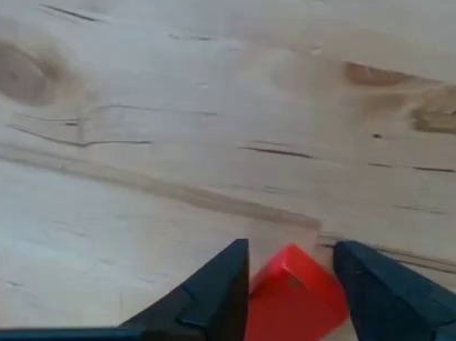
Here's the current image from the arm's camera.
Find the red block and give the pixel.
(x=289, y=304)
